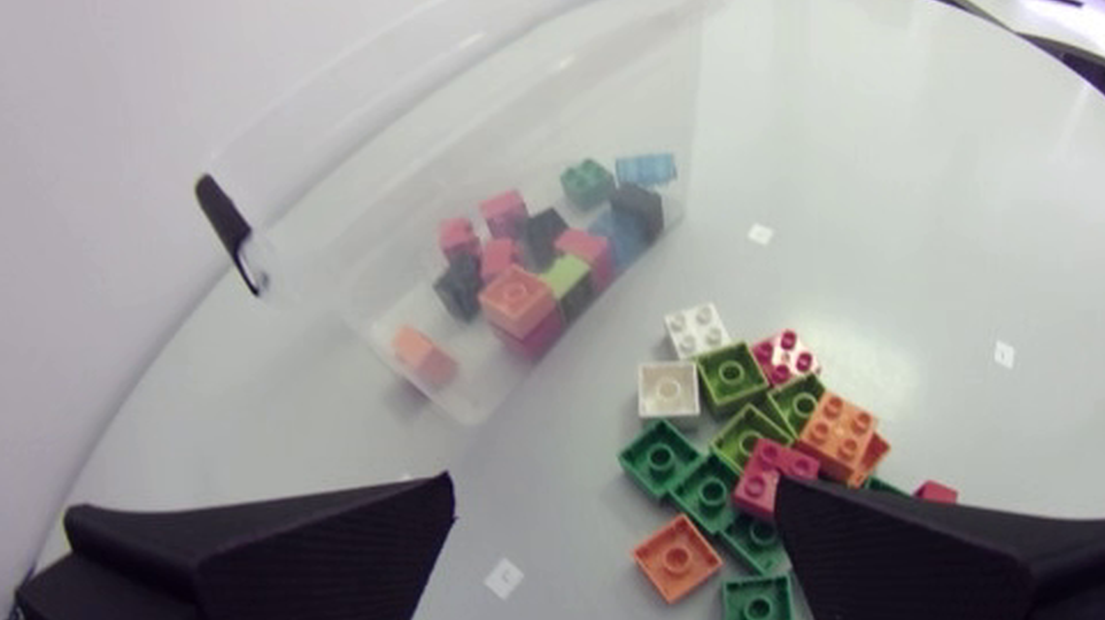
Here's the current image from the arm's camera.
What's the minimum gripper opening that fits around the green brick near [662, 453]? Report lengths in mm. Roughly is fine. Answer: 32
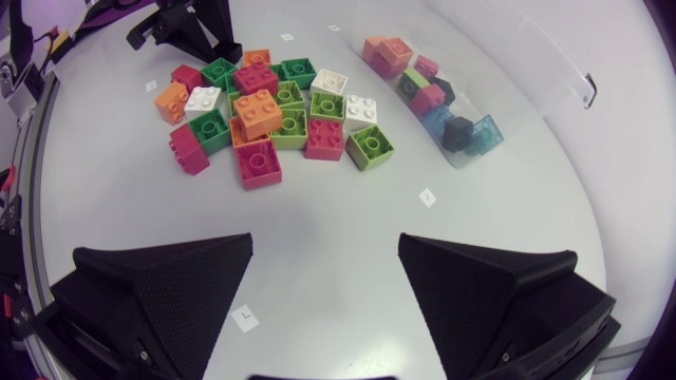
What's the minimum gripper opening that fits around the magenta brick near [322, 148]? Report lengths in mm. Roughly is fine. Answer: 30
